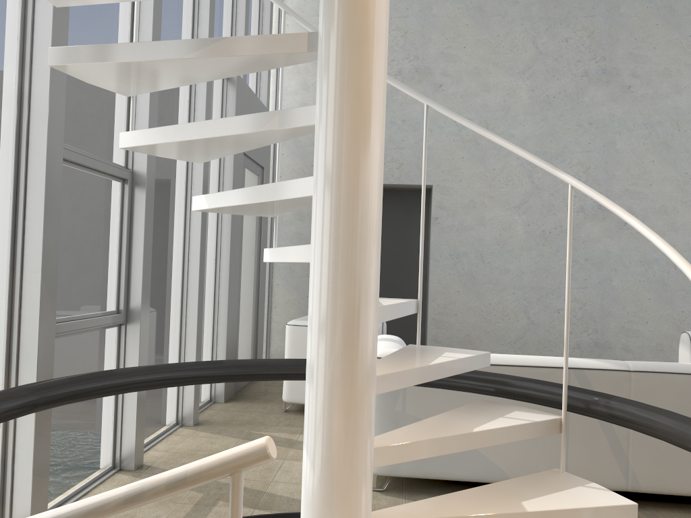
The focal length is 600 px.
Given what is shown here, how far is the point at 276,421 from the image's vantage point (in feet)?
14.2

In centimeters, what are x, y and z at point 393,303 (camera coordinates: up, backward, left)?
(-17, -228, -18)

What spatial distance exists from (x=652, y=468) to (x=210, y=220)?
3385mm

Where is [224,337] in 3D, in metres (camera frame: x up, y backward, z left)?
(-0.64, -4.85, 0.98)

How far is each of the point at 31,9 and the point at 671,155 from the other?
6.33m

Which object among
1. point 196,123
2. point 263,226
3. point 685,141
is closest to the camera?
point 196,123

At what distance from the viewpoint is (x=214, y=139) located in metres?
1.99

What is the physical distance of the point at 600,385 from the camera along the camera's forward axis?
2923 millimetres

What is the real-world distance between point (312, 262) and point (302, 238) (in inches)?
205

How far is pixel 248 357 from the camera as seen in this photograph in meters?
5.72

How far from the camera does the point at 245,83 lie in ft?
17.0

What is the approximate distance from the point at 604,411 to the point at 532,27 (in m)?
5.61

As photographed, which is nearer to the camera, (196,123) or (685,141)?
(196,123)

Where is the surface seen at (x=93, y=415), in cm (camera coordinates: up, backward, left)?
(-78, -298, 126)

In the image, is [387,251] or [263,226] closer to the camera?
[263,226]

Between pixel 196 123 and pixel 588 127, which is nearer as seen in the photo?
pixel 196 123

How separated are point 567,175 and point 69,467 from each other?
2.53 meters

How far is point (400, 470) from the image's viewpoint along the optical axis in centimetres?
299

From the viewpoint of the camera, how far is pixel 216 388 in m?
4.85

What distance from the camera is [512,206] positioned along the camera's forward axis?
664 centimetres

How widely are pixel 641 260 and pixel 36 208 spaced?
609cm

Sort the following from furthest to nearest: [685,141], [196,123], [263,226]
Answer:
[685,141] → [263,226] → [196,123]

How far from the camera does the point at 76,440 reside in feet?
9.29
